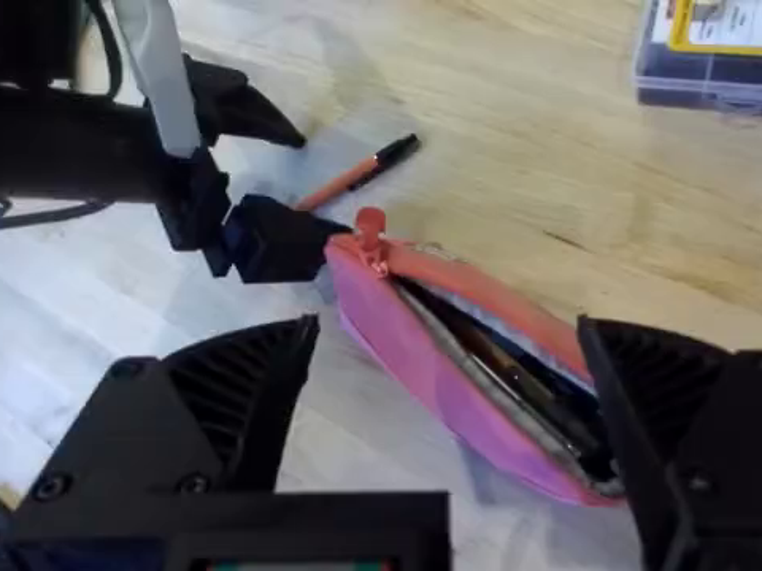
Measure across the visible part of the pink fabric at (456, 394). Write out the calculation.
Actual size ≈ 18.4 cm
Endpoints: (332, 273), (567, 502)
Size in pixels = √((567 − 332)² + (502 − 273)²) = 328 px
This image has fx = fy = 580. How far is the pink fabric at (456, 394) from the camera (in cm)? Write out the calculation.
Depth = focal length × actual size / size in pixels = 580 × 18.4 / 328 = 32.5 cm
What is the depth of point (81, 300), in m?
0.510
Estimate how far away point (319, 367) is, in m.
0.423
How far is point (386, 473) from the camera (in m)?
0.390
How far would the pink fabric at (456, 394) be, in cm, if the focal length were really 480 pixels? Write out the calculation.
Depth = focal length × actual size / size in pixels = 480 × 18.4 / 328 = 26.9 cm
